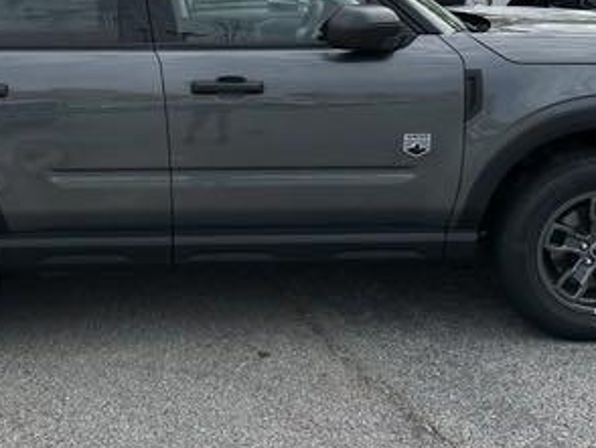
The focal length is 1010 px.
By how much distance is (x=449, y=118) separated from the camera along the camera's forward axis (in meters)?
3.93

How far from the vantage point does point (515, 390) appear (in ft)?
12.6

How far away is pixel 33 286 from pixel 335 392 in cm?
178

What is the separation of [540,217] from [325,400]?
112 centimetres

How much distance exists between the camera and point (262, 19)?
12.8 feet

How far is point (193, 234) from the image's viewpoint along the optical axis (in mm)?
3989

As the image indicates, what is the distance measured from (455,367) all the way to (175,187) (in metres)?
1.28

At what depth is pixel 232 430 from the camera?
11.5 ft

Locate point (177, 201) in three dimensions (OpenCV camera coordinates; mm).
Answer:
(-470, -87, 3928)

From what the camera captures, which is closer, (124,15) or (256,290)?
(124,15)

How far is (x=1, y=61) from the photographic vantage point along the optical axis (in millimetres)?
3730

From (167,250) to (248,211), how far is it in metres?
0.35

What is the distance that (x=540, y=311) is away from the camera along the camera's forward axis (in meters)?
4.17

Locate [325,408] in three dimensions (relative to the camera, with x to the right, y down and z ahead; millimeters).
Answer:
(92, 648, 3678)

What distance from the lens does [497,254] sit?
416cm

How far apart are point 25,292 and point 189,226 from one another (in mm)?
1212

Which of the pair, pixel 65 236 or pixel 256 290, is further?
pixel 256 290

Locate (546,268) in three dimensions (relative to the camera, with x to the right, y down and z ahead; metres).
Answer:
(0.98, 0.17, 4.15)

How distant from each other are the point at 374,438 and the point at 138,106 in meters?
1.47

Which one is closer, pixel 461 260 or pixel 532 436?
pixel 532 436

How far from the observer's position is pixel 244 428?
3.53m
